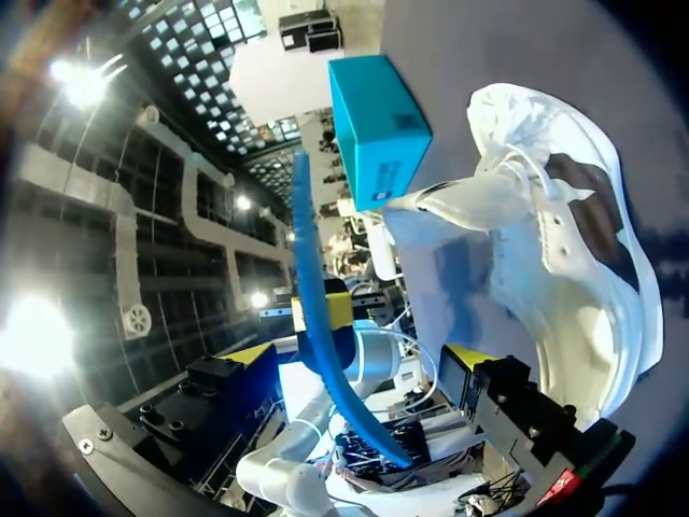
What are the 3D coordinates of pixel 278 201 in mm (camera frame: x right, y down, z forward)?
(-3123, -2422, 8110)

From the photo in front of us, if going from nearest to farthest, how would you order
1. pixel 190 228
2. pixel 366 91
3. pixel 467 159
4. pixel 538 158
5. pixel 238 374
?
1. pixel 238 374
2. pixel 538 158
3. pixel 467 159
4. pixel 366 91
5. pixel 190 228

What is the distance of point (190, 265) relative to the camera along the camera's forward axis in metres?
4.495

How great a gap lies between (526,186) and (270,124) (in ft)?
23.362

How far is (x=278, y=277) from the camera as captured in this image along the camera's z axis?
781.4cm

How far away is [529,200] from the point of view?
8.7 centimetres

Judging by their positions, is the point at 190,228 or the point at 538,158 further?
the point at 190,228

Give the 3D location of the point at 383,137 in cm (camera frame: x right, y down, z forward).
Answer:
(4.2, -21.9, 34.4)

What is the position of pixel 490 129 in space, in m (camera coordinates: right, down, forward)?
(0.099, -0.102, 0.128)

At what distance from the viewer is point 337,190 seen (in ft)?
23.510

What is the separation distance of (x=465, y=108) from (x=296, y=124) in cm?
705.8

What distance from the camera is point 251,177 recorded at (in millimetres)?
7218

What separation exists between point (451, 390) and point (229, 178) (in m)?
8.089

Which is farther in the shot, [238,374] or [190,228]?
[190,228]

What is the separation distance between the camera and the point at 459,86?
0.708 feet

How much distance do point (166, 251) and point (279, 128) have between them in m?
4.657

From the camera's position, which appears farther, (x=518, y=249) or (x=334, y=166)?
(x=334, y=166)

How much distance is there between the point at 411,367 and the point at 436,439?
10.210 feet

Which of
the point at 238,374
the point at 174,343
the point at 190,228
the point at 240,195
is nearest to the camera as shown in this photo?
the point at 238,374

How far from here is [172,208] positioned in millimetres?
3996

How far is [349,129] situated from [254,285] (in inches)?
280.04

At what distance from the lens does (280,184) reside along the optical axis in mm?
7711

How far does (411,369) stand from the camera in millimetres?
4215
